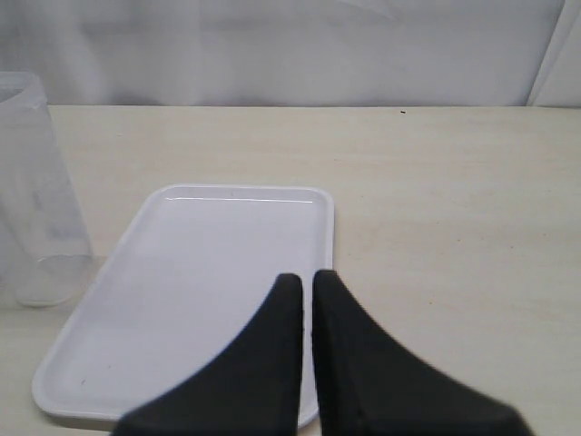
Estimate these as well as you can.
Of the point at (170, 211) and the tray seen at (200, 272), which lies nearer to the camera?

tray seen at (200, 272)

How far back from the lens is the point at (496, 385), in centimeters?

29.2

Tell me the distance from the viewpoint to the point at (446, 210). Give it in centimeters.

45.4

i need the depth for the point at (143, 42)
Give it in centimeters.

66.6

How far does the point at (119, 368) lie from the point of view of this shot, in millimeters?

310

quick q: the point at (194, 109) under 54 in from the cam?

Yes.

